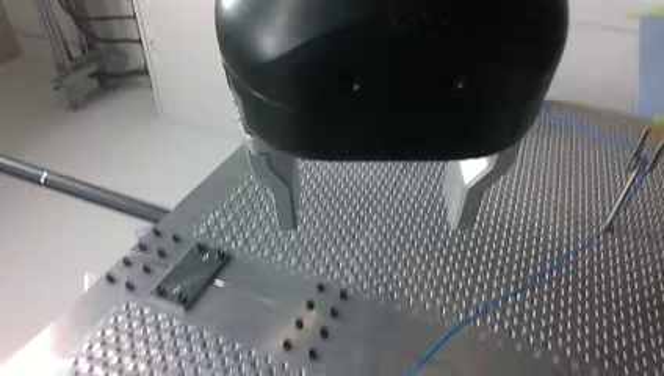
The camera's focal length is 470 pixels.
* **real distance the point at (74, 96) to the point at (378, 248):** 2.06 m.
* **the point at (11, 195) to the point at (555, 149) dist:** 1.86 m.
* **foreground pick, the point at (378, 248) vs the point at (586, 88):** The point at (378, 248).
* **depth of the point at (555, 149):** 0.86 m.
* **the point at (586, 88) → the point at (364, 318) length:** 1.17 m.
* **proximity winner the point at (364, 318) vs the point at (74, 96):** The point at (364, 318).
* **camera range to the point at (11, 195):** 1.79 m.
